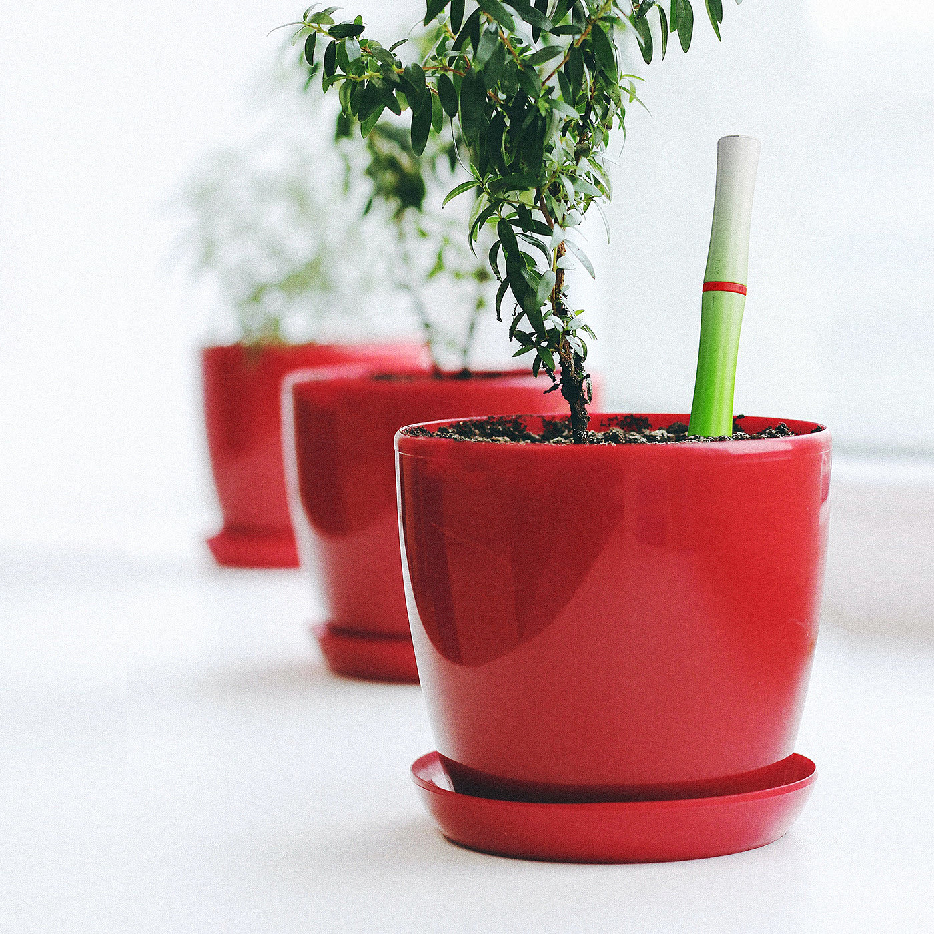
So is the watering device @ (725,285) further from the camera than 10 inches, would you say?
Yep.

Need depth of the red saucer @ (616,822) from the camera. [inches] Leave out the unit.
23.2

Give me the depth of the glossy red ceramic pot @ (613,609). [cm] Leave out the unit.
58.1

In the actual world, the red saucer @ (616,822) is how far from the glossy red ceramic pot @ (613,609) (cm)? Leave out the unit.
7.4

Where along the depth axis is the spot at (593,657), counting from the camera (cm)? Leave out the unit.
58.4

